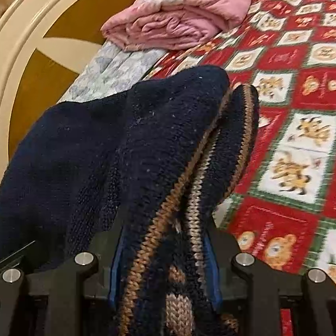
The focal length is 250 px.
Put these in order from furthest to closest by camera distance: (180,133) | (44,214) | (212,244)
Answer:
(44,214) → (180,133) → (212,244)

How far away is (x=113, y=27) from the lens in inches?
30.44

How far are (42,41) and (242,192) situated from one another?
2.748 ft

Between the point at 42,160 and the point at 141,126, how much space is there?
0.292 feet

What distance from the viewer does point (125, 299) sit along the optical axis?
0.075 m

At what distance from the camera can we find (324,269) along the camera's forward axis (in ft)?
0.562

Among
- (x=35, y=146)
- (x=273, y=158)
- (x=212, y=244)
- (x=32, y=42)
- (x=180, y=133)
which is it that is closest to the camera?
(x=212, y=244)

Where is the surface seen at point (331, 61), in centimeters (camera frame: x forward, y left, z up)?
(31.4, -27.7, 17.1)

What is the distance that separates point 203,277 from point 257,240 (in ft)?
0.578

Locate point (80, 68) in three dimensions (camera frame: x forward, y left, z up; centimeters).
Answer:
(83.0, 33.2, 37.4)

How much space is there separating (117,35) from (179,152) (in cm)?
86.0

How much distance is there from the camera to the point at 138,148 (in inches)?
4.61

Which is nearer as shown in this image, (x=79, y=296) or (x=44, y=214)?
(x=79, y=296)

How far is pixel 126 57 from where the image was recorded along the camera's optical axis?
0.826 m

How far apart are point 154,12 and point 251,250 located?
729mm

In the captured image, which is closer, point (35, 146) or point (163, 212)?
point (163, 212)

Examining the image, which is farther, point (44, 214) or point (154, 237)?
point (44, 214)

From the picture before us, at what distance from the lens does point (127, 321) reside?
7.0 cm

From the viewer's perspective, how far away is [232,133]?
11.3 cm

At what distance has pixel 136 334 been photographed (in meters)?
0.068

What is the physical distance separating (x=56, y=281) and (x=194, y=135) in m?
0.080

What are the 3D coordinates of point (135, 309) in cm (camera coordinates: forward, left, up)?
(7.3, 1.1, -4.9)

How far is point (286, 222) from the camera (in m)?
0.227
